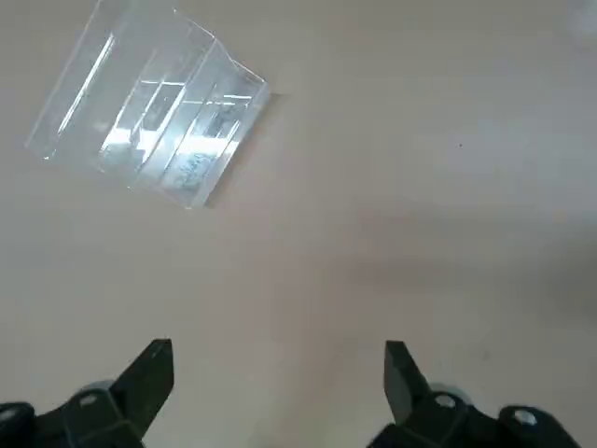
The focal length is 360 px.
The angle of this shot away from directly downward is 8°.
